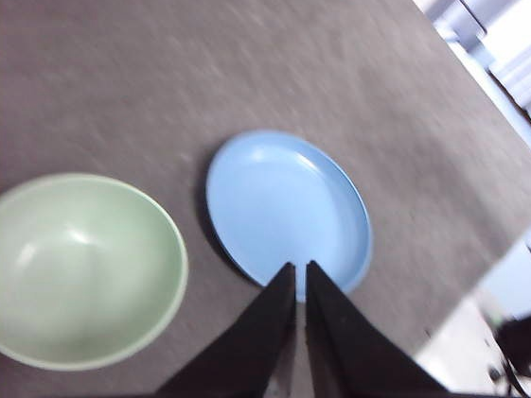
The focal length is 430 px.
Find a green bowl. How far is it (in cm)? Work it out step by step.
Pixel: (80, 269)
Edges: (89, 175), (89, 369)
Size in the image = 369 − 175 = 194 px
Physical size ≈ 13.7 cm
Depth = focal length × physical size / size in the image = 430 × 13.7 / 194 = 30.4 cm
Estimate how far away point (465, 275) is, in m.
0.601
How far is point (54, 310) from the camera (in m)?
0.307
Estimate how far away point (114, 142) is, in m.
0.416
